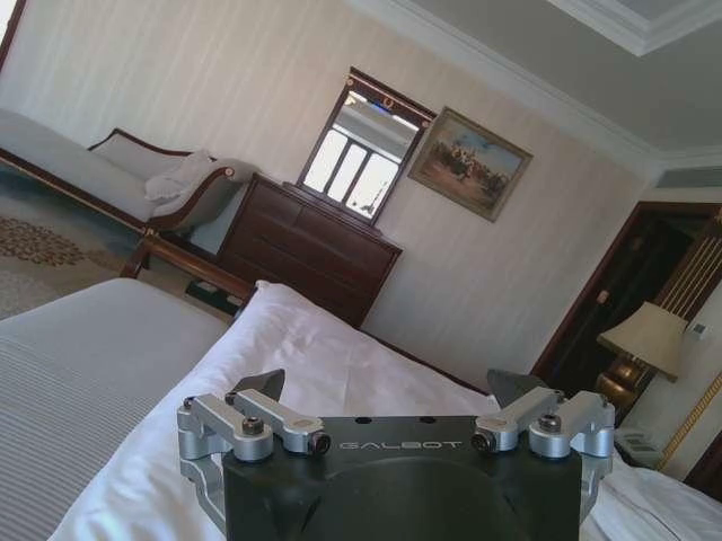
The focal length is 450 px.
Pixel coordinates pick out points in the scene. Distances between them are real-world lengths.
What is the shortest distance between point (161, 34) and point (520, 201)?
300.8 centimetres

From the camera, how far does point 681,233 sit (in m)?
3.179

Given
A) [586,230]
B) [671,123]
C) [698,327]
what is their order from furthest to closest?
[586,230]
[671,123]
[698,327]

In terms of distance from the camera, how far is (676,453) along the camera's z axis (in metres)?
2.196

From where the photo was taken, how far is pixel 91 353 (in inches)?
42.09

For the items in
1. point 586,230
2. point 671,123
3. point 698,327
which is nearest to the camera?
point 698,327

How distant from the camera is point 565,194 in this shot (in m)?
3.539

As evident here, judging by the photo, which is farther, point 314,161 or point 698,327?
point 314,161

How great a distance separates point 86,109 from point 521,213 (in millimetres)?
3469

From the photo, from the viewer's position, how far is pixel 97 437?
845mm

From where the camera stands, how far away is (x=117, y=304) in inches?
52.91

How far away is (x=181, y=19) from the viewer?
3251mm

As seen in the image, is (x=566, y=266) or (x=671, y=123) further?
(x=566, y=266)

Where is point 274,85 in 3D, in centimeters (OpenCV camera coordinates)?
(-66.4, -144.4, 335.0)

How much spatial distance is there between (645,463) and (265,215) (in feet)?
8.498

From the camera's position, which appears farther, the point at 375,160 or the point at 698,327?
the point at 375,160

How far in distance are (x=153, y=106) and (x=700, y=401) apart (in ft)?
13.034

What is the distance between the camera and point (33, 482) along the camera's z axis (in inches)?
27.66

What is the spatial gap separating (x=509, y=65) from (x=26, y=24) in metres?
3.562

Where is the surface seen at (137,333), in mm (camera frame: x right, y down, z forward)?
(-636, 162, 1249)

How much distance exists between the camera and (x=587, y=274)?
3.656 m

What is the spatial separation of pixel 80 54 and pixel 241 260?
1.993m

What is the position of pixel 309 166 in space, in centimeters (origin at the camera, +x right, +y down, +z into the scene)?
(-40.5, -84.1, 340.9)
